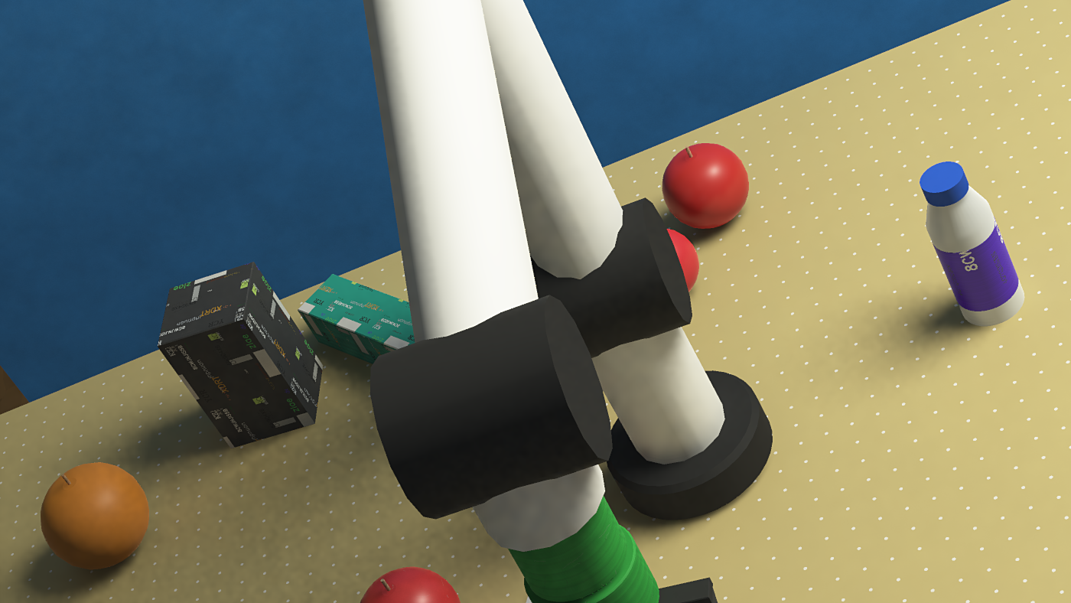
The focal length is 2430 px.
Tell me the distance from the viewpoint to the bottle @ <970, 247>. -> about 1.63 m
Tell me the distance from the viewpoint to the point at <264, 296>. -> about 1.88 m
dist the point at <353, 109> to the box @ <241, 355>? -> about 0.41 m
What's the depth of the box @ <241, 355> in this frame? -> about 1.85 m
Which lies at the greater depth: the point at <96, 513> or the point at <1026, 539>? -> the point at <96, 513>
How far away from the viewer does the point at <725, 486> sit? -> about 1.64 m
